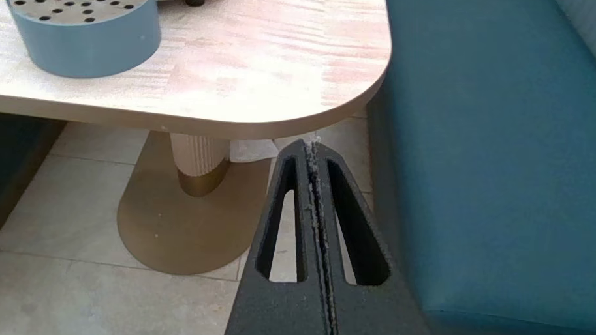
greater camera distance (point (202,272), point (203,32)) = point (202,272)
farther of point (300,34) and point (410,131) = point (410,131)
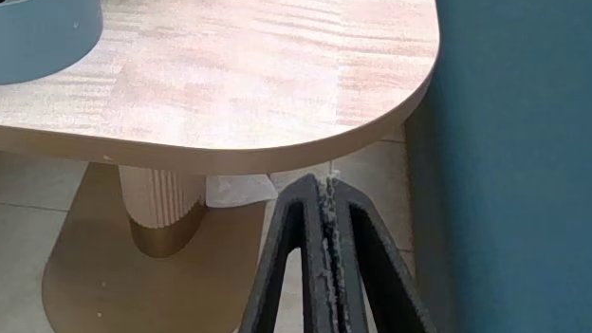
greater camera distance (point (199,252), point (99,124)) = point (199,252)
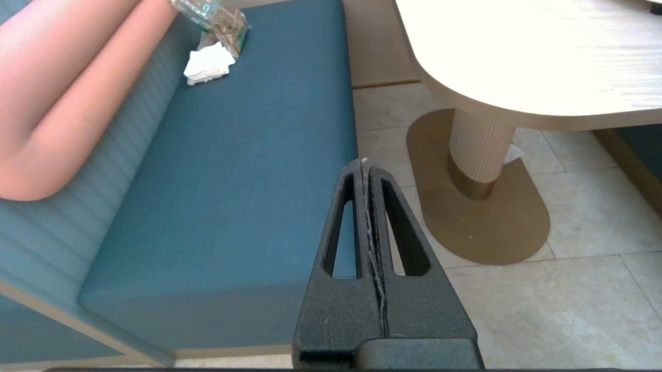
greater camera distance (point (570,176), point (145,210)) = point (570,176)
